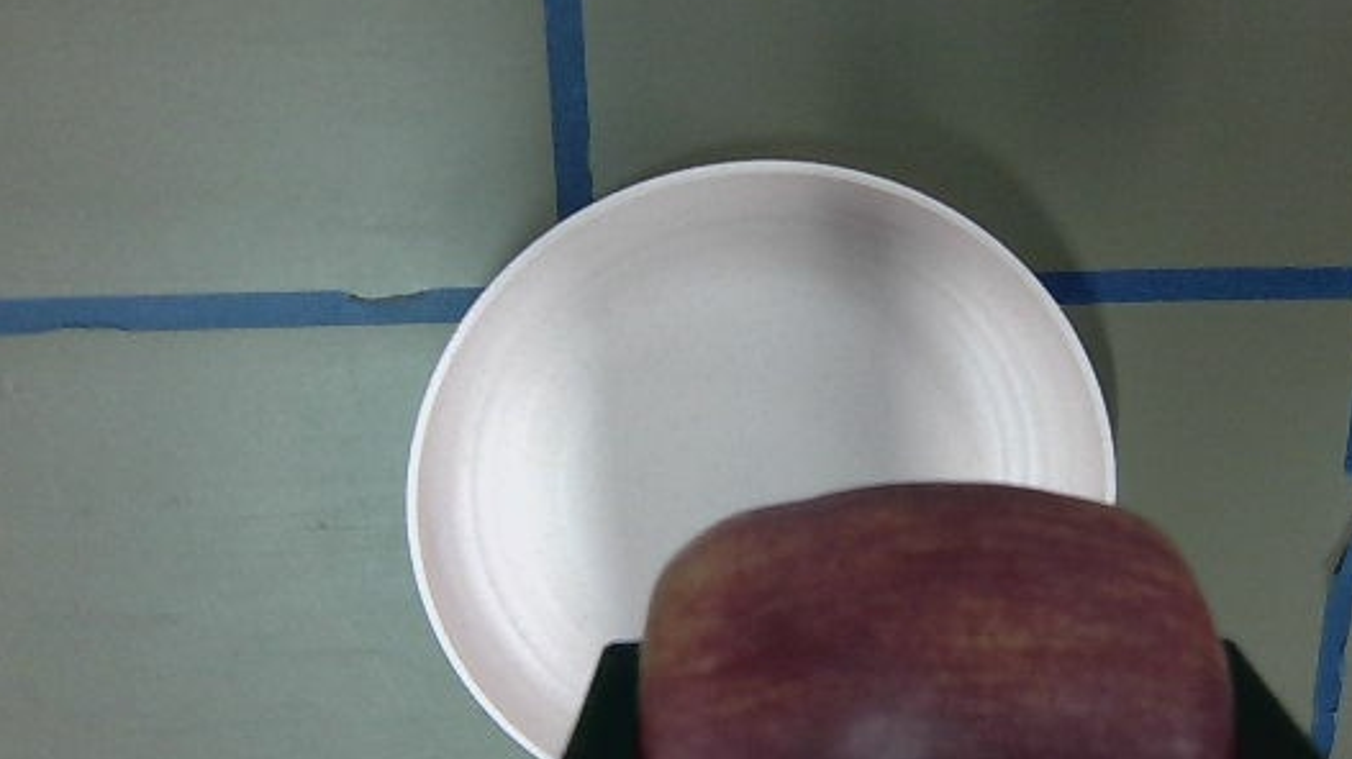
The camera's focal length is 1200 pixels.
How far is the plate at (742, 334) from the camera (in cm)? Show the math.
True size ≈ 18.4 cm
Edges: (415, 558), (1024, 269)
Size in the image = sqrt((1024 - 415)^2 + (558 - 269)^2) = 674 px
Distance = focal length * true size / size in the image = 1200 * 18.4 / 674 = 32.8 cm
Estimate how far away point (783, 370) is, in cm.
34.7
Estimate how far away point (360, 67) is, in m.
0.315
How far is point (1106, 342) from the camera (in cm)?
36.1
